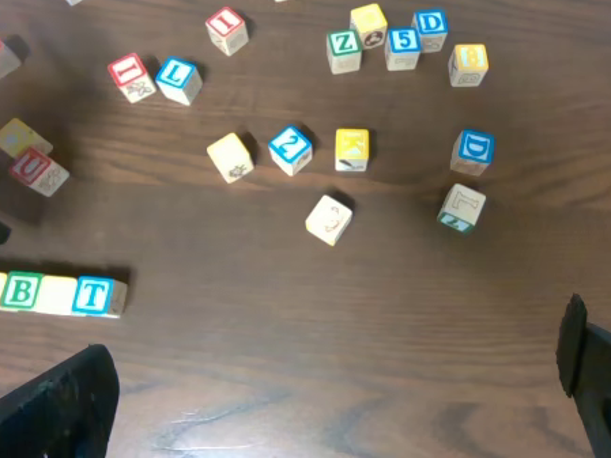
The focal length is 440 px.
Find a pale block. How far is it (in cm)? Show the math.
Position in the image: (229, 152)
Edge pixels: (220, 140), (243, 175)
Span in the image = √((243 - 220)² + (175 - 140)²) = 42 px
True span ≈ 3.9 cm
Distance = focal length × true span / span in the image = 440 × 3.9 / 42 = 40.9 cm
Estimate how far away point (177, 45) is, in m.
0.475
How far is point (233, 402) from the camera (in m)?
0.369
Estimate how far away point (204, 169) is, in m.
0.432
